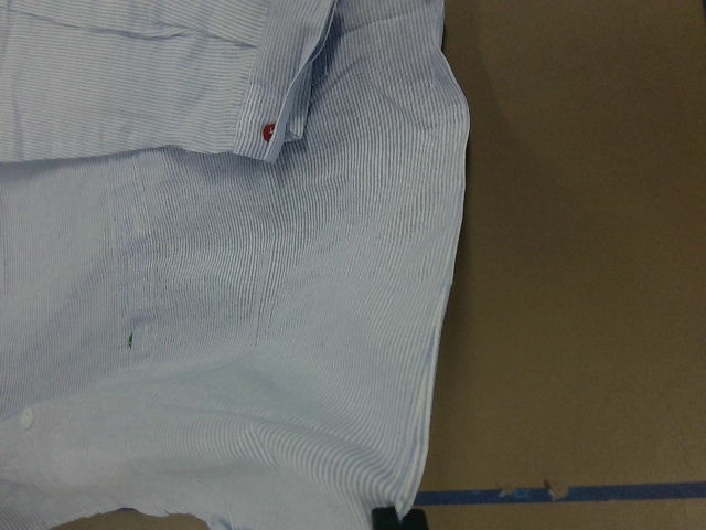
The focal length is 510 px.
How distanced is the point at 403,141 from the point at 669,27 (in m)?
0.15

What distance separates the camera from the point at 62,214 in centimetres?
41.1

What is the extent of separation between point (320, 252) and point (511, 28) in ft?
0.58

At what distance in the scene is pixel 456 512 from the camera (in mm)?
340

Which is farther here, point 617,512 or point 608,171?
point 617,512

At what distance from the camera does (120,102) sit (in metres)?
0.38

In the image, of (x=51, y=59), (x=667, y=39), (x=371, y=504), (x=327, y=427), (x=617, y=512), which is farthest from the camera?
(x=51, y=59)

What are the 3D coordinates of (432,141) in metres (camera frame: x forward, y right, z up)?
(0.307, 0.047, 0.073)

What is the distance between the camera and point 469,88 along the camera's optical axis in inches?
12.01

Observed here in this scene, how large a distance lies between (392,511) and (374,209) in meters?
0.20

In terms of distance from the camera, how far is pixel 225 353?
361 millimetres

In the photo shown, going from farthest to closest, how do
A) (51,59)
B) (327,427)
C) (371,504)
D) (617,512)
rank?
(51,59) → (617,512) → (327,427) → (371,504)

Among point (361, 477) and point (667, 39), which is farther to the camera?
point (667, 39)

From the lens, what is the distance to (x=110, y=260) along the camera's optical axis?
1.303ft

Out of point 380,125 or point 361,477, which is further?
point 380,125

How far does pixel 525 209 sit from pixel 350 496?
0.20 m

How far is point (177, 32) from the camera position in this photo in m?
0.36

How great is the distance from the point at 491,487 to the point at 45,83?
0.44 m

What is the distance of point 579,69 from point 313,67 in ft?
0.52

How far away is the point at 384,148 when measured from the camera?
1.046ft

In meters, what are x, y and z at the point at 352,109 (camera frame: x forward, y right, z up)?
(0.323, -0.001, 0.097)

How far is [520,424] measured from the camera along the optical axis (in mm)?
320

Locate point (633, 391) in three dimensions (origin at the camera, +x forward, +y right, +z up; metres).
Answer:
(0.297, 0.163, -0.075)
